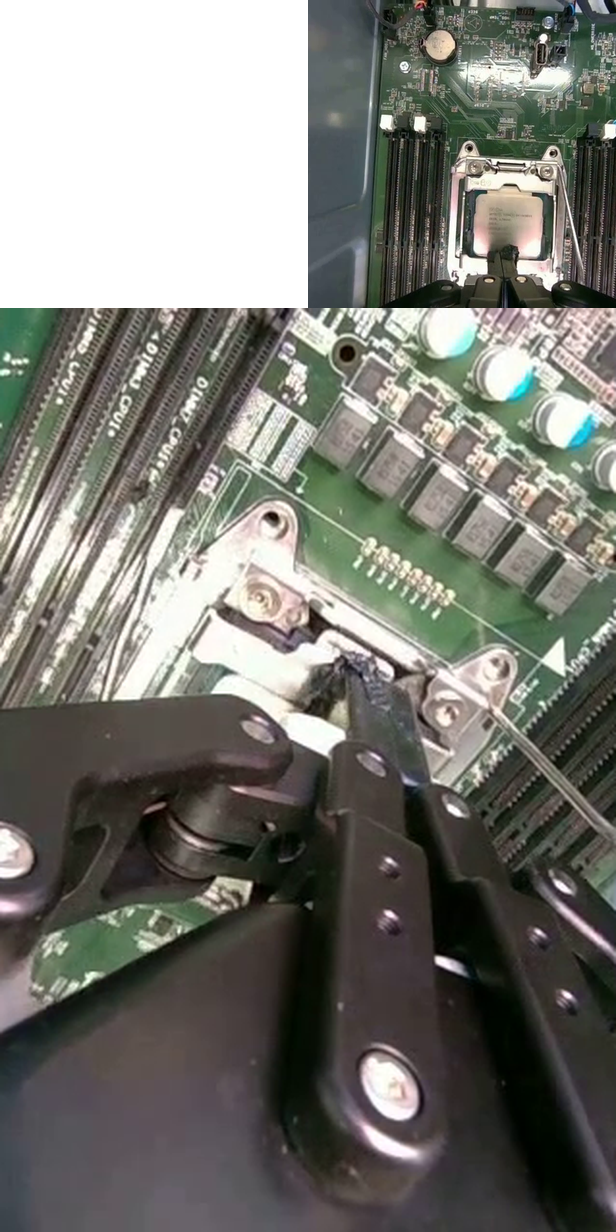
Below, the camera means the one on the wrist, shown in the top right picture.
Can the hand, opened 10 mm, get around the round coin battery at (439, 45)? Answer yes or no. No
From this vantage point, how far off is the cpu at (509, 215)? Looks like 16 cm.
